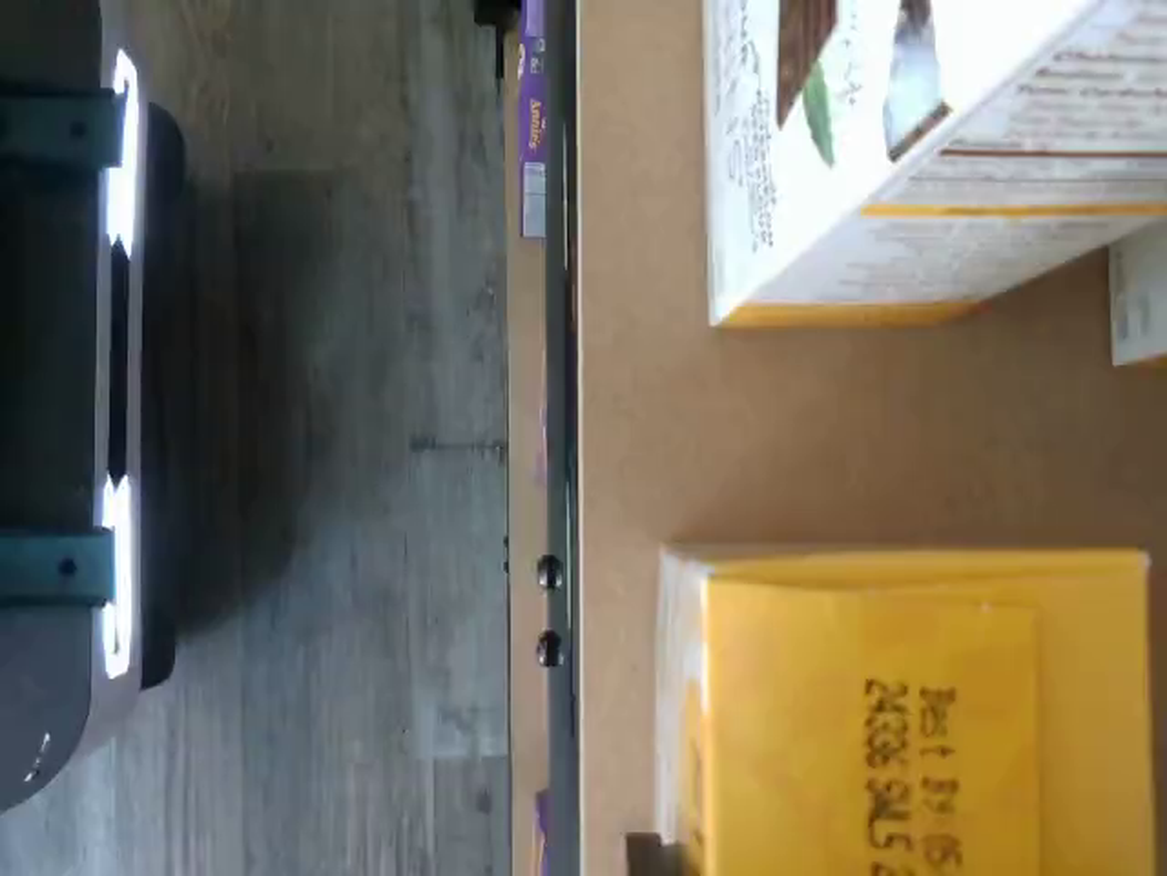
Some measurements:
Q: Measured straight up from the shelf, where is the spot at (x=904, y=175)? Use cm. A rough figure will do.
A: 11 centimetres.
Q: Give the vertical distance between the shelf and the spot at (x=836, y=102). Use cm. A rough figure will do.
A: 10 centimetres.
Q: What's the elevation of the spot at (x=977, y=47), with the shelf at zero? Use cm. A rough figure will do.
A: 14 centimetres.
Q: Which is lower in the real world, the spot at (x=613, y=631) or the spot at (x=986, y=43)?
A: The spot at (x=613, y=631).
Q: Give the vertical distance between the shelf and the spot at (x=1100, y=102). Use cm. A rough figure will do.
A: 13 centimetres.
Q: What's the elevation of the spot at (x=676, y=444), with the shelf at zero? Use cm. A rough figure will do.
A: 0 centimetres.
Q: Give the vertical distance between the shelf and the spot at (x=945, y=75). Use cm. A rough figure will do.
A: 13 centimetres.
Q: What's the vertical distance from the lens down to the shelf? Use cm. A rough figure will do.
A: 24 centimetres.
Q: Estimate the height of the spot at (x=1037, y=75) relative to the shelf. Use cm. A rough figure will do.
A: 14 centimetres.
